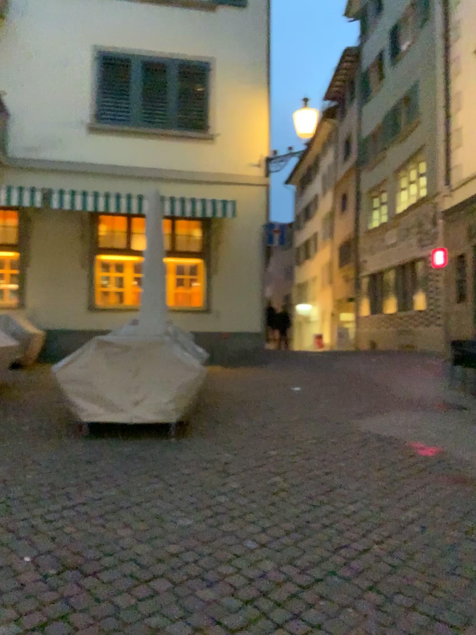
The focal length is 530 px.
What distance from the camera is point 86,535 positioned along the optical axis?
2924 millimetres

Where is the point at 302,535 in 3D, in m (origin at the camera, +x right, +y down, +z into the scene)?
(0.38, 1.30, 3.08)

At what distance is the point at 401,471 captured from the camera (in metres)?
4.38

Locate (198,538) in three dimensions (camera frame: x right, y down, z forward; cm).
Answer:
(-22, 128, 298)

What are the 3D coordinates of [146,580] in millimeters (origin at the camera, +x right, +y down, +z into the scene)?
(-431, 1282, 2529)

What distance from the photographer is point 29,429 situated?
474cm

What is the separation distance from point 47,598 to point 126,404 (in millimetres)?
2524

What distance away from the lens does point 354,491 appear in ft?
12.6

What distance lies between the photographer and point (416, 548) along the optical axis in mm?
3004

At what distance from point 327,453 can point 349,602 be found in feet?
7.44

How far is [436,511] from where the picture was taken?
3568 mm

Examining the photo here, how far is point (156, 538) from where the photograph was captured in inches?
116

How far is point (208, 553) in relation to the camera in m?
2.83

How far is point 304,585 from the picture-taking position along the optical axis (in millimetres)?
2555

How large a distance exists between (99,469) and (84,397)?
37.6 inches
